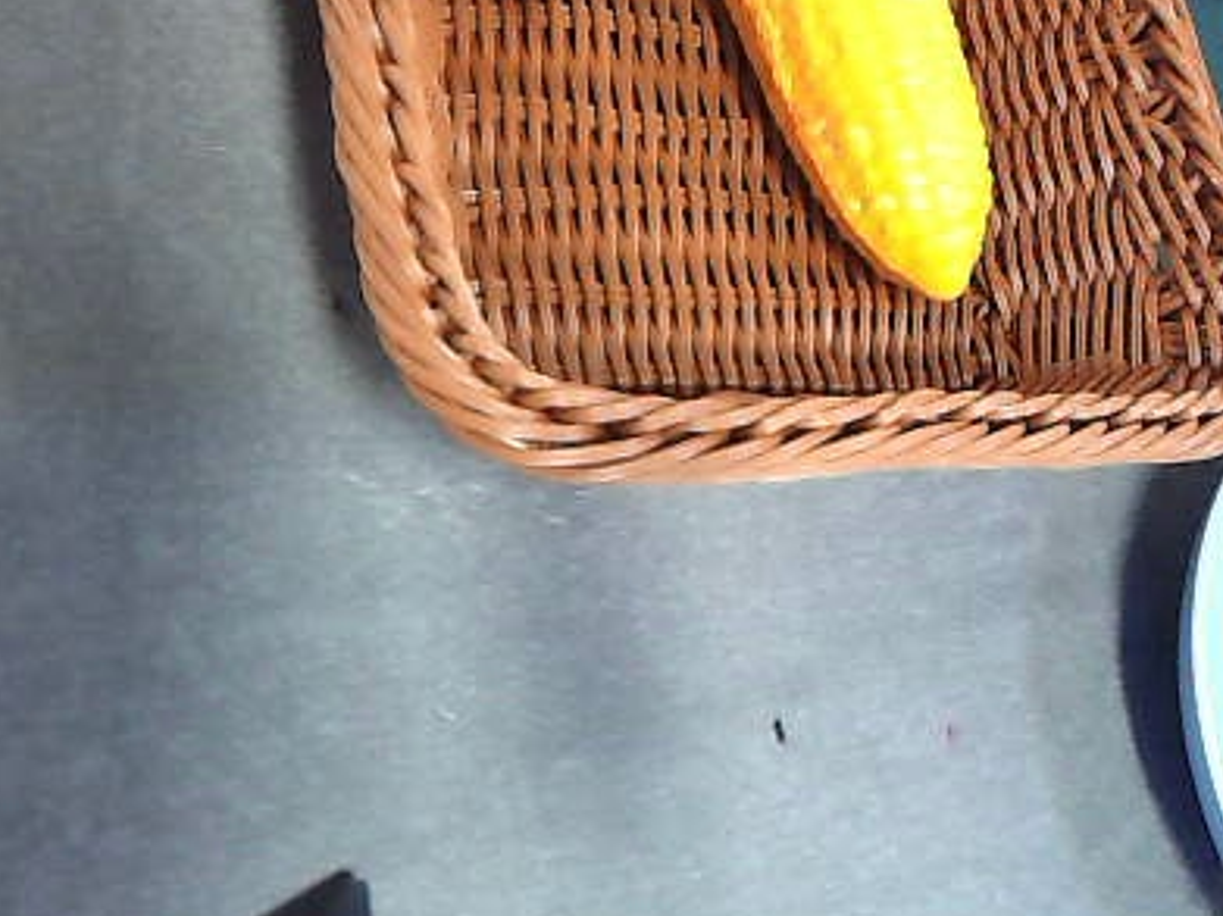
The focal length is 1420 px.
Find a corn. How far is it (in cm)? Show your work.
Position in the image: (839, 14)
Edges: (756, 74), (953, 12)
Apparent size = sqrt((953 - 756)^2 + (74 - 12)^2) = 207 px
Actual size ≈ 4.5 cm
Depth = focal length * actual size / apparent size = 1420 * 4.5 / 207 = 30.9 cm
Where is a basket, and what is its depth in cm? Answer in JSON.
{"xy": [717, 279], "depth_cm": 32.1}
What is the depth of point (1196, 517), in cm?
38.1
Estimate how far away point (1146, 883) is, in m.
0.34
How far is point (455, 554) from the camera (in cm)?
28.7
